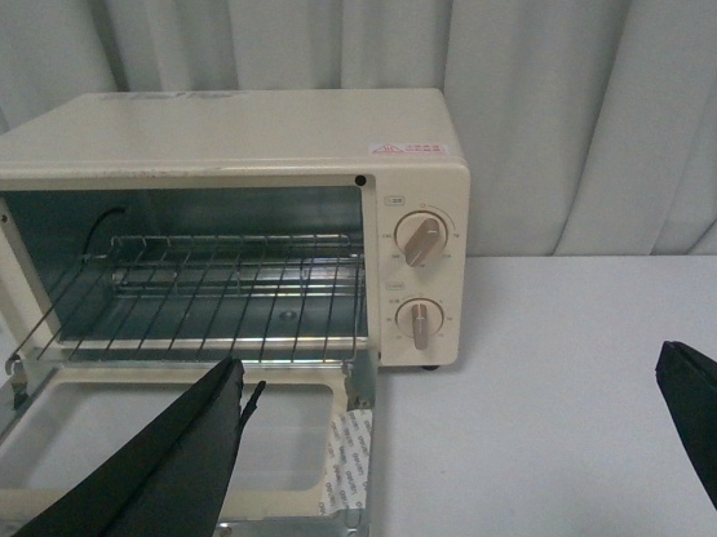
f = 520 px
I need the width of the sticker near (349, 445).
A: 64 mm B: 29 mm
B
